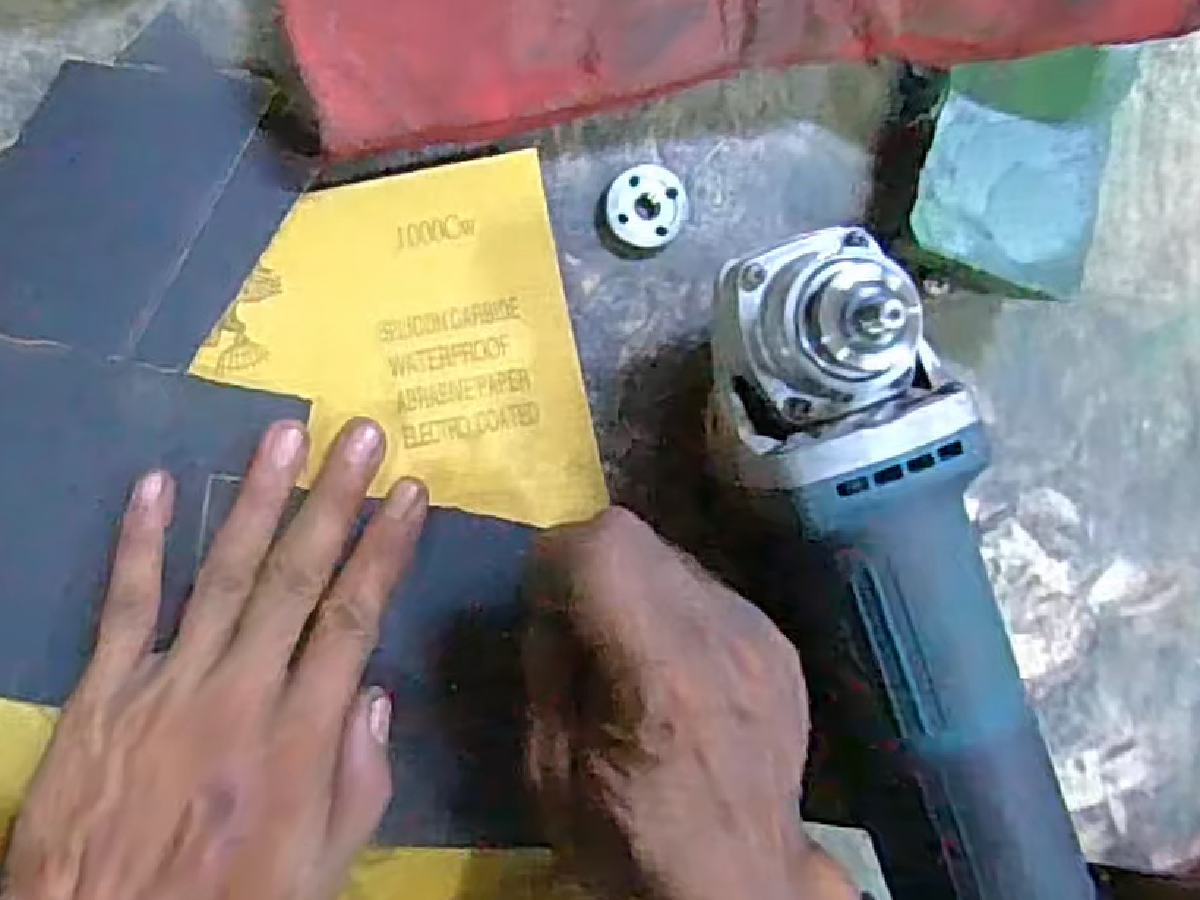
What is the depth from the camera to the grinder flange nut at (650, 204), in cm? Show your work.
Edges: (645, 163), (645, 256)
Physical size across the view ≈ 3.3 cm
Apparent size = 256 - 163 = 93 px
Focal length ≈ 1020 px
Depth = focal length · physical size / apparent size = 1020 · 3.3 / 93 = 36.2 cm
